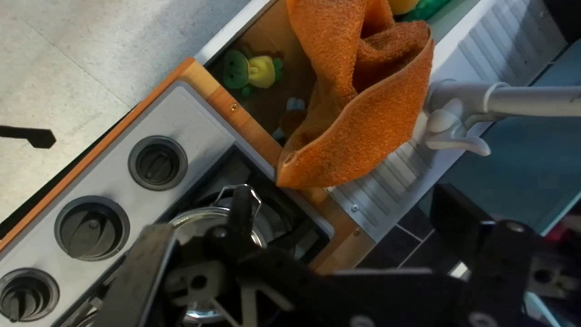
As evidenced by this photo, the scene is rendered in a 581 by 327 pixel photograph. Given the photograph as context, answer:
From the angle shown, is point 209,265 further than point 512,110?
No

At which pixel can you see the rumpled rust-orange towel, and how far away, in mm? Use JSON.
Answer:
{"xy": [358, 123], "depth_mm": 261}

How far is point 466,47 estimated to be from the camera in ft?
1.12

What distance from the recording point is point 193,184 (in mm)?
305

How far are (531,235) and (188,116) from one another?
0.857 feet

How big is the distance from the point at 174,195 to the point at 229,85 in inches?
5.08

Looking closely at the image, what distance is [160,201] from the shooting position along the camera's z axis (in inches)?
11.88

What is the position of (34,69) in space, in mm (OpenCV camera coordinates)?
(-544, -201, 710)

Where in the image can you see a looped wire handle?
[258, 200]

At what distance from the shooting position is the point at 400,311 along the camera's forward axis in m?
0.08

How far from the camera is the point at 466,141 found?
26.7 cm

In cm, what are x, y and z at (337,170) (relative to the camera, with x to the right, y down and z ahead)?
(3.7, 0.5, 26.1)

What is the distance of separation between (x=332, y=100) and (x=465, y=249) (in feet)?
0.58

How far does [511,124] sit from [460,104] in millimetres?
75

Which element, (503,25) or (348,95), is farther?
(503,25)

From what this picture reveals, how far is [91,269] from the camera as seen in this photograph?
301mm

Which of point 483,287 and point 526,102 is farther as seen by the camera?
point 526,102

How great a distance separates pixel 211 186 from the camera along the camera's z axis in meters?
0.31

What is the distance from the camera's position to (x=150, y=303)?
0.08 metres
